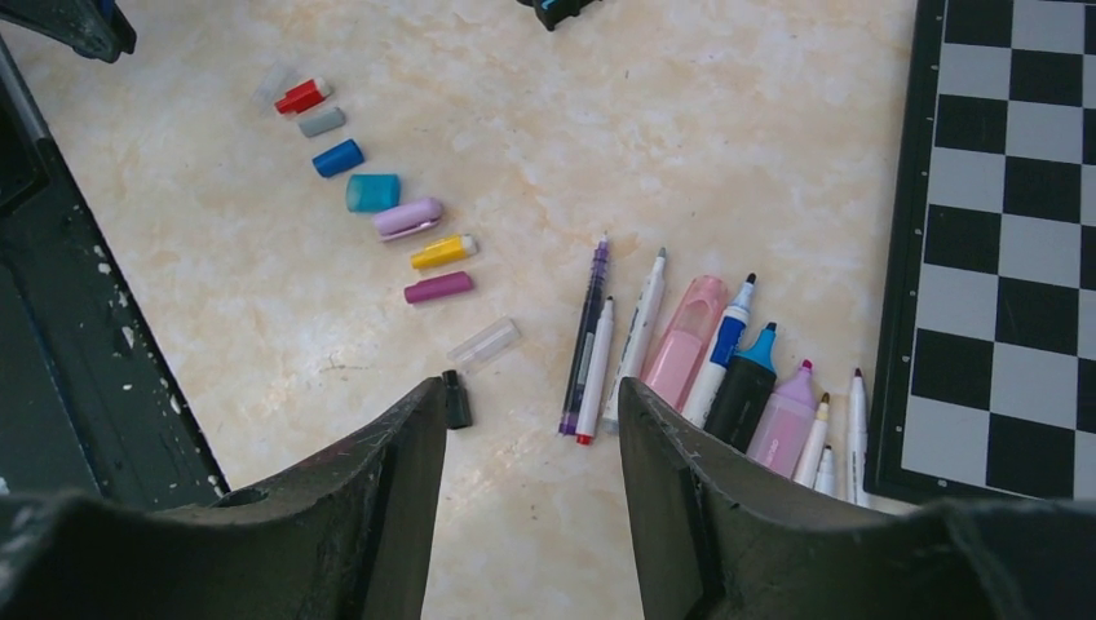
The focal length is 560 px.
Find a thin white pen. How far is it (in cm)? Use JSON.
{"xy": [645, 315], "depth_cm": 31.6}
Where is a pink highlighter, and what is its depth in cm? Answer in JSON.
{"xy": [679, 358], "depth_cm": 30.4}
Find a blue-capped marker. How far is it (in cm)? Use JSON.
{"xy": [736, 315], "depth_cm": 30.6}
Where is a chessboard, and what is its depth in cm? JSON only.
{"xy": [984, 403], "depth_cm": 26.8}
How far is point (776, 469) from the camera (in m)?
0.281
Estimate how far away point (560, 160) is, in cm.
36.5
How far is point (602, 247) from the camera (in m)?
0.337
